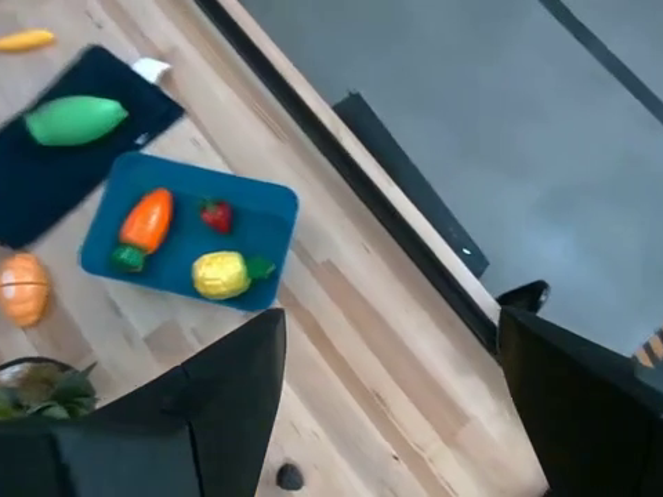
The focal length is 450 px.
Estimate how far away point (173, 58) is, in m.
0.541
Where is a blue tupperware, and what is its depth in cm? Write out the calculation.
Location: (261, 200)
Edge pixels: (98, 208), (286, 253)
Size in the image = sqrt((286 - 98)^2 + (253 - 208)^2) = 193 px
Physical size ≈ 18.9 cm
Depth = focal length * physical size / size in the image = 450 * 18.9 / 193 = 44.1 cm
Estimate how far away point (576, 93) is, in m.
1.594
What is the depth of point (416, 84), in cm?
154.4
